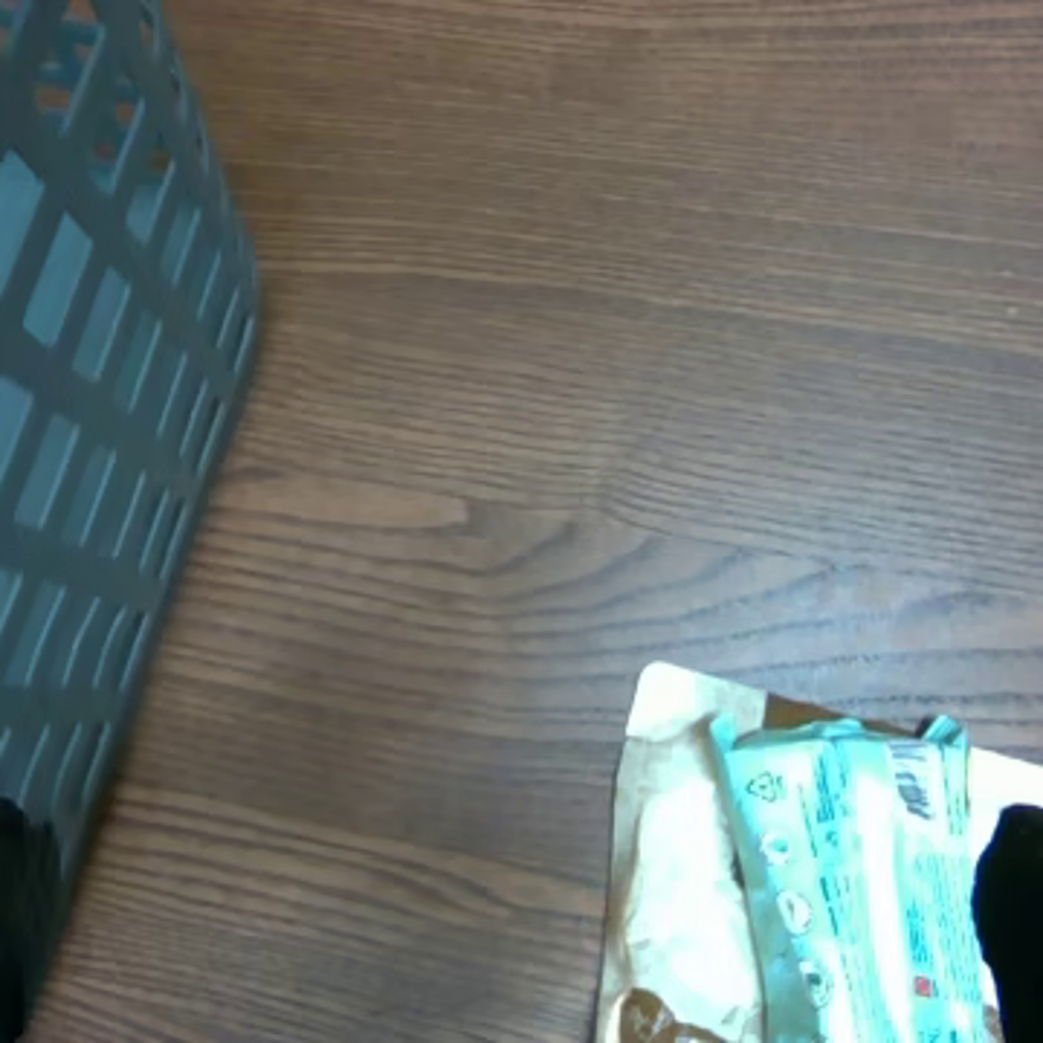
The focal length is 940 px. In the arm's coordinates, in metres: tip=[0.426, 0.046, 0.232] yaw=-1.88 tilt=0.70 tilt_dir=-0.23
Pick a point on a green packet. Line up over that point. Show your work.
Green packet: at (850, 798)
Where the gripper would land: (529, 787)
Error right in the picture ≈ 0.099 m
Error up in the picture ≈ 0.000 m
Picture right, in the arm's axes = (cos(yaw), sin(yaw)) = (cos(-1.88), sin(-1.88)) = (-0.304, -0.953)
Picture up, in the arm's axes = (-sin(yaw), cos(yaw)) = (0.953, -0.304)
Move = error right × picture right + error up × picture up = 0.099 × (-0.304, -0.953) + 0.000 × (0.953, -0.304) = (-0.030, -0.094) m
Target = tip + move = (0.426, 0.046) + (-0.030, -0.094) = (0.396, -0.048) m
Distance to move = √((-0.030)² + (-0.094)²) = 0.099 m
Lined up to begin with (within 0.02 m)? 0.099 ≥ 0.02, so no
